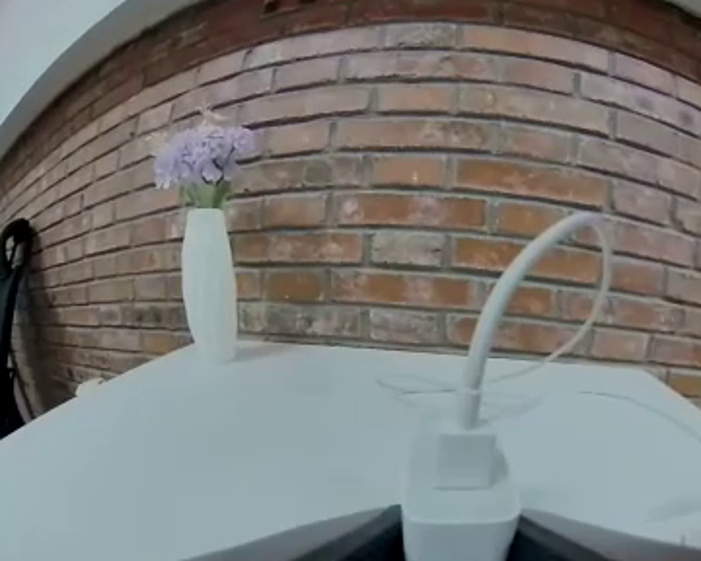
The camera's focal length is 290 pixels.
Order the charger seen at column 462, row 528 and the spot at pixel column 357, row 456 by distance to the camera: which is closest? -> the charger seen at column 462, row 528
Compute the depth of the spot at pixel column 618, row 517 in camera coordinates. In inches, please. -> around 3.5 inches
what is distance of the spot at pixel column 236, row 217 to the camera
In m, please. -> around 0.556 meters
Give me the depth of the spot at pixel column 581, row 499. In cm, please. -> around 11.4 centimeters
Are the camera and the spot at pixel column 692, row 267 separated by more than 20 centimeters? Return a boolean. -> true
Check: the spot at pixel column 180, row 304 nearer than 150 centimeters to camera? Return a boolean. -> true
